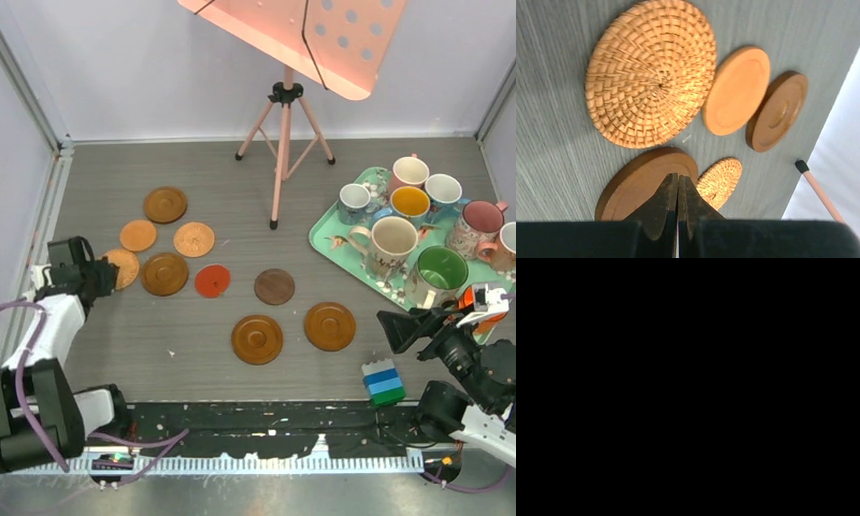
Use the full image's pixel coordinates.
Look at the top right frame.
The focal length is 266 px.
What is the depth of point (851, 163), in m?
0.539
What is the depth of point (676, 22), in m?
0.168
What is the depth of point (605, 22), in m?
0.143
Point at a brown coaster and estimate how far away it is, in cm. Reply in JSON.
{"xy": [632, 185], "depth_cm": 21.8}
